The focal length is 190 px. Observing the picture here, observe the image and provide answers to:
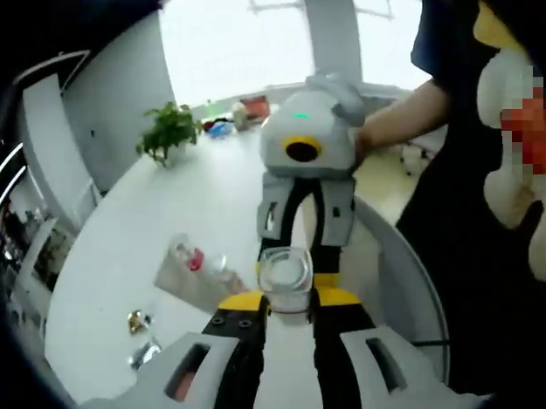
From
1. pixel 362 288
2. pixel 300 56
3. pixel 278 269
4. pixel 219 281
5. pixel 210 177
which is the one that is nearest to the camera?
pixel 278 269

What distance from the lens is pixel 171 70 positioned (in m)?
1.65

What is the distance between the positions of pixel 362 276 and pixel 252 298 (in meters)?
0.31

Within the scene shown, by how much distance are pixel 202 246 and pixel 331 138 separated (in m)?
0.44

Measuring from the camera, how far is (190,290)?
234 millimetres

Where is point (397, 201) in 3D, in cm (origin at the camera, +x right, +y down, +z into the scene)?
(118.7, -3.4, 149.7)

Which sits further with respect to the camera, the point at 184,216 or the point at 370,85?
the point at 370,85

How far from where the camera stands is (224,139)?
3.441 feet

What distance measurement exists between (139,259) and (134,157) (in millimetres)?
2788

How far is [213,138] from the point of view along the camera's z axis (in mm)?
1123

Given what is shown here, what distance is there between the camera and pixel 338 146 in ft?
0.39

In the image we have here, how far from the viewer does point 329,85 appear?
0.12 metres

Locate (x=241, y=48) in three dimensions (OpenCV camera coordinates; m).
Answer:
(-0.392, -1.855, 1.604)

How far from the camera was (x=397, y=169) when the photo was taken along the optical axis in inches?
73.46

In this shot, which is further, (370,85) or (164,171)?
(370,85)

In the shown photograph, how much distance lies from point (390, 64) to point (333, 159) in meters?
2.87

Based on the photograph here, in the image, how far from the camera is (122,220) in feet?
1.99

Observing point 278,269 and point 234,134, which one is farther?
point 234,134

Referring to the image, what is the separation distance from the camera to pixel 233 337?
5.8 cm

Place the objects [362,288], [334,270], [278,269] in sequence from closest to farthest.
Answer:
[278,269]
[334,270]
[362,288]

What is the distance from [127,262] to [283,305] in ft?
1.92

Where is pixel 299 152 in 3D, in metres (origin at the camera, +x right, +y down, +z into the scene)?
(0.019, -0.037, 0.128)

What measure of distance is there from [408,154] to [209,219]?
256.6 centimetres
